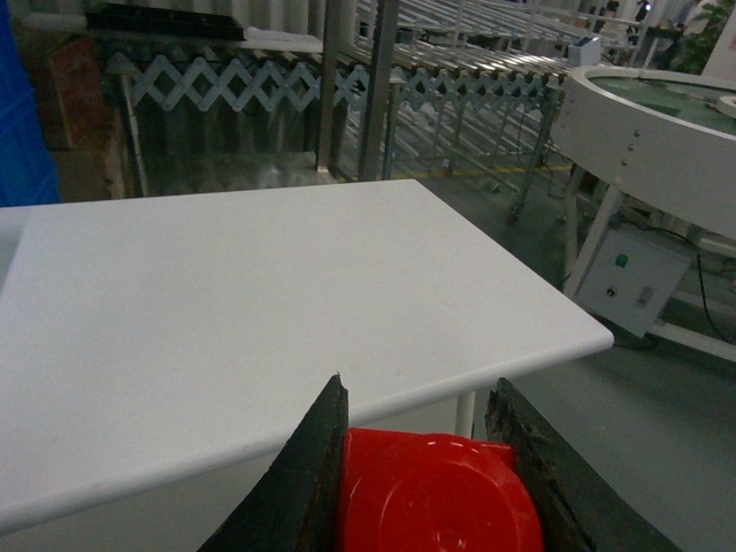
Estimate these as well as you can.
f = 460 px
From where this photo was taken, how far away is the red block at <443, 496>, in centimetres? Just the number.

6.5

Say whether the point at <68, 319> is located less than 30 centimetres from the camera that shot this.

no

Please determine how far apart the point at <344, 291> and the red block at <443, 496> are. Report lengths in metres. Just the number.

0.505

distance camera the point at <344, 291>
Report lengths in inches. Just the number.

22.3

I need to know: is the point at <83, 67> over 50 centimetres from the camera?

yes

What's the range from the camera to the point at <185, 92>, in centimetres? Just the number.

149.4

